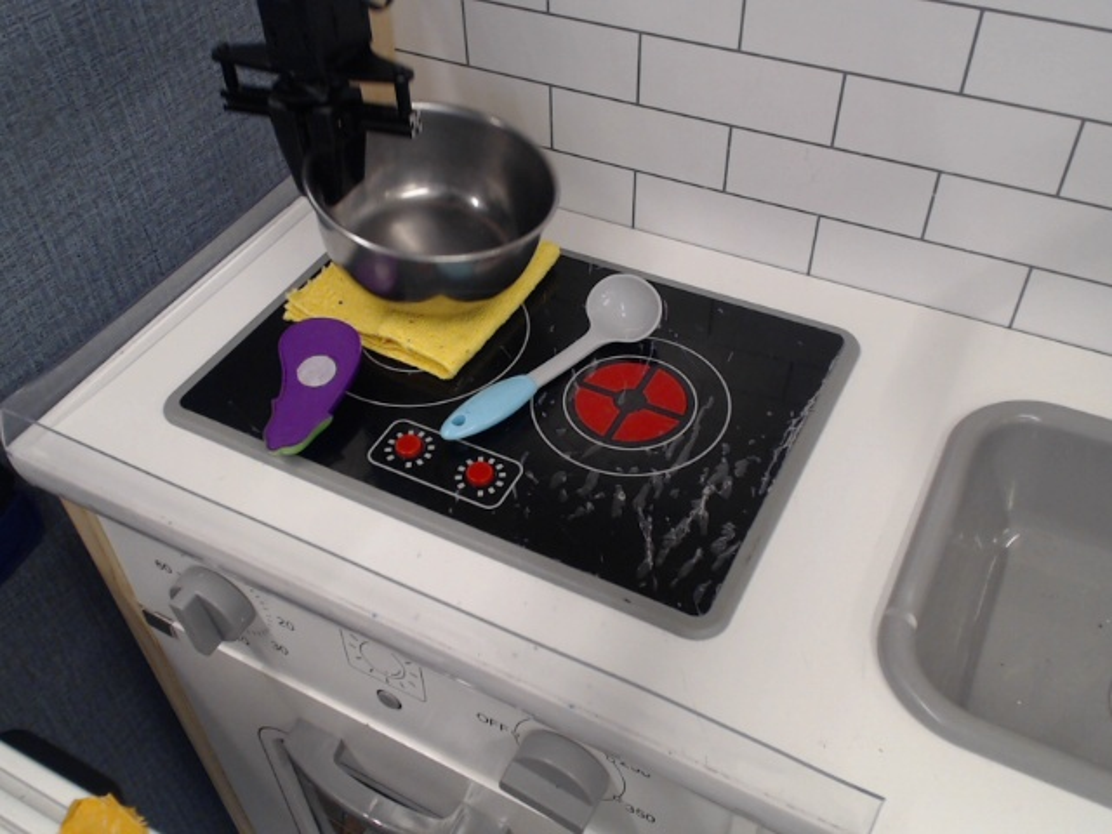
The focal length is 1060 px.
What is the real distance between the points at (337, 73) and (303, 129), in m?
0.041
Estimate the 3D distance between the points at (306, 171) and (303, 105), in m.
0.032
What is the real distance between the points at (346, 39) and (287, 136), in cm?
5.3
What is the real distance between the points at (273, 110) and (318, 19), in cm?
5.1
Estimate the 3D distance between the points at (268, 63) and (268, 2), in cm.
3.1
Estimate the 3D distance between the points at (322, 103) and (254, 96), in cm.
4.3
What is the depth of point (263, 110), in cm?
50.6
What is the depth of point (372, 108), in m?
0.484
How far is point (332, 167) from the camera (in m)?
0.500
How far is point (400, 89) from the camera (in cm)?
47.3
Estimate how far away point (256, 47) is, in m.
0.500
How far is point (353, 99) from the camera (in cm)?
49.0
